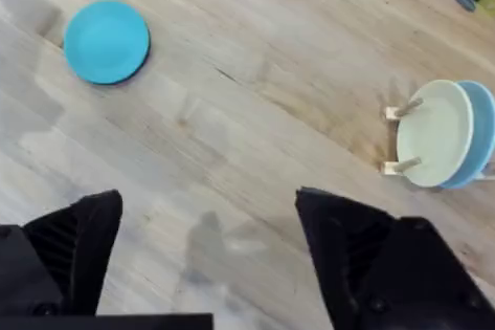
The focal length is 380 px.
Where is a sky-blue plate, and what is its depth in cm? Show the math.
Position in the image: (108, 40)
Opposite edges: (64, 42), (149, 42)
Span in pixels = 149 - 64 = 85 px
Actual span: about 11.5 cm
Depth = focal length * actual span / span in pixels = 380 * 11.5 / 85 = 51.4 cm
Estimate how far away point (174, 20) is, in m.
0.51
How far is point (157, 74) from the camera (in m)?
0.51
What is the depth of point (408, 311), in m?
0.11
